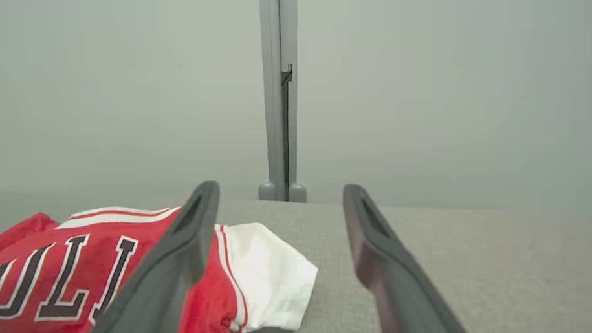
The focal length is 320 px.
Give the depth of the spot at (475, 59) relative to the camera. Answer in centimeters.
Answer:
56.0 cm
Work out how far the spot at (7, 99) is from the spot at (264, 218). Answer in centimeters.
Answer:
74.7 cm
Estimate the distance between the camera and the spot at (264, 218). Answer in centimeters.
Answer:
37.6 cm
